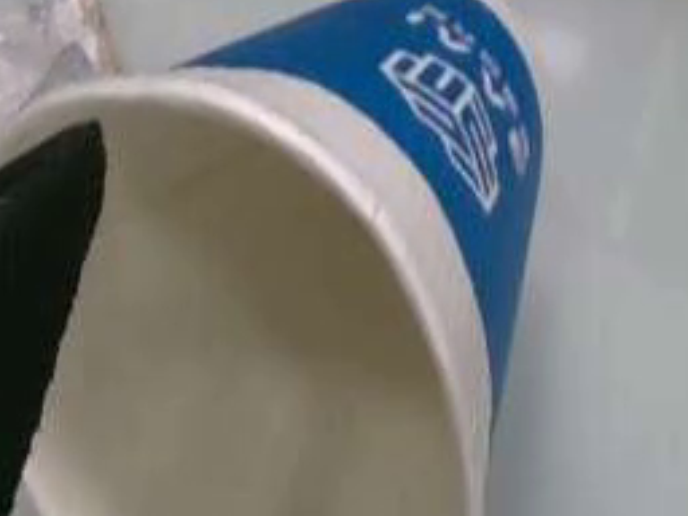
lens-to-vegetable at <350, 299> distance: vegetable not visible
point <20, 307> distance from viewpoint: 9.8 cm
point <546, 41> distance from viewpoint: 31.6 cm
